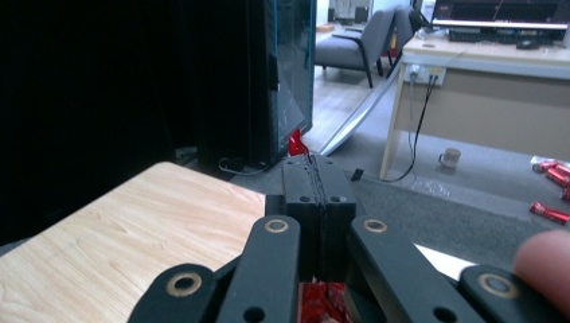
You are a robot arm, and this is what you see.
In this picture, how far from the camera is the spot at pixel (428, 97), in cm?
134.5cm
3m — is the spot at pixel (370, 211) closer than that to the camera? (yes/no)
yes
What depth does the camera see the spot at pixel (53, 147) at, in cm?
107.4cm
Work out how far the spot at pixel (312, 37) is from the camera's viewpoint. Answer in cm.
187.9cm
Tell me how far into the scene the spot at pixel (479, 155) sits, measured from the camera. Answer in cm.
189.6cm
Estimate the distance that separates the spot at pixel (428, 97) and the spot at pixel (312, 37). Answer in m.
0.880m
